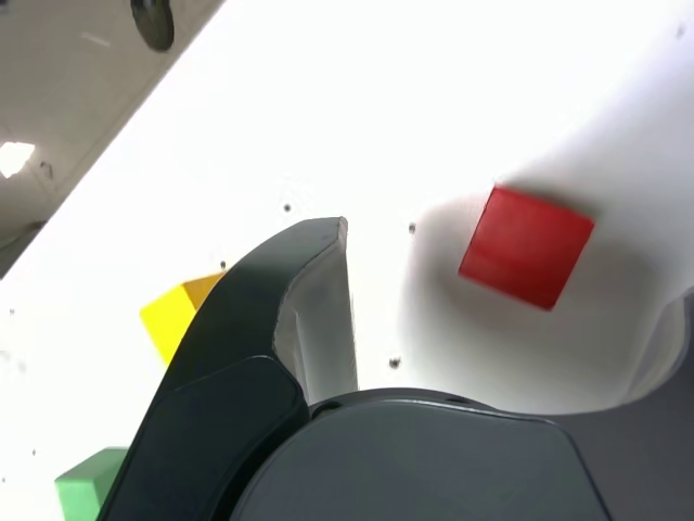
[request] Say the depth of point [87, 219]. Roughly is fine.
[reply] About 0.30 m.
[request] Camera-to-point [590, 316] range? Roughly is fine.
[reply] I'd estimate 0.20 m.
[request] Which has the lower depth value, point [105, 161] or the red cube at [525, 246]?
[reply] the red cube at [525, 246]
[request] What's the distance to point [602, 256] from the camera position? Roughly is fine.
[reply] Looks like 0.19 m.
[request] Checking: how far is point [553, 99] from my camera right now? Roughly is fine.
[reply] It's roughly 0.19 m from the lens.
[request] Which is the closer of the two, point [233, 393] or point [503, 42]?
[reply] Point [233, 393].
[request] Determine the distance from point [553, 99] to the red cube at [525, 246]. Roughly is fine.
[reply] Approximately 0.07 m.
